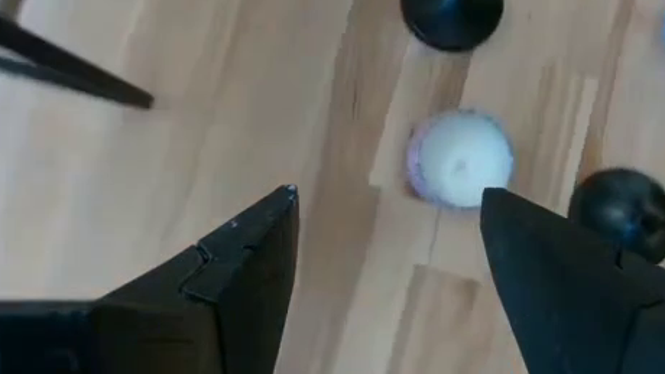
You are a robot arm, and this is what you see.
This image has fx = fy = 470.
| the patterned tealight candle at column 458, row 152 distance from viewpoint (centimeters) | 28.1 |
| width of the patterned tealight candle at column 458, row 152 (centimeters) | 6.2 |
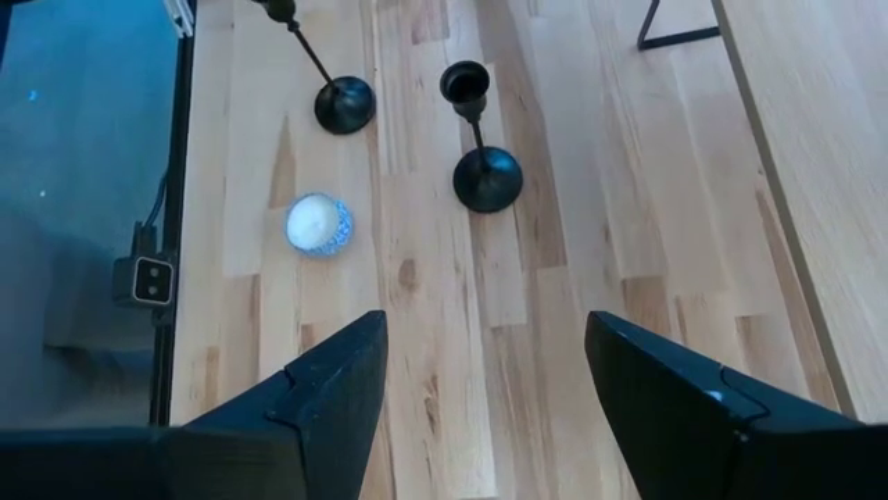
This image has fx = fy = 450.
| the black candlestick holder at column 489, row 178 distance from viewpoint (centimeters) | 43.4 |
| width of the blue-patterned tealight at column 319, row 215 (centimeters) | 6.5 |
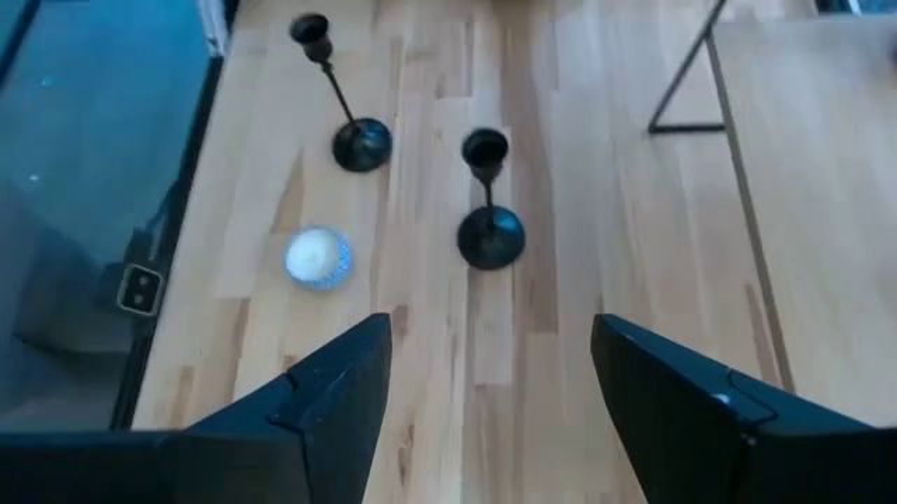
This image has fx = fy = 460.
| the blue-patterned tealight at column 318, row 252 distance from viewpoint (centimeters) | 44.5 |
